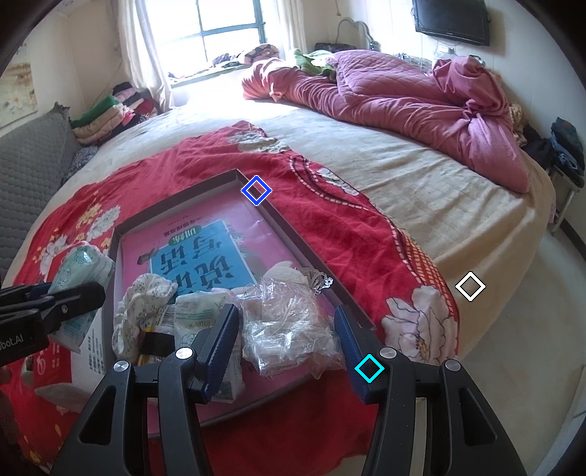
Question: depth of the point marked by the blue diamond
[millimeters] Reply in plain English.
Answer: About 284 mm.

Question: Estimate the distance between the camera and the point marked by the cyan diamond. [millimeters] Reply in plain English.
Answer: It's about 68 mm away.

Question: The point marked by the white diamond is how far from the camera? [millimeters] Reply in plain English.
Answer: Close to 189 mm.

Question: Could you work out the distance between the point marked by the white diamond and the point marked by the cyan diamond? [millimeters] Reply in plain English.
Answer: Around 210 mm.

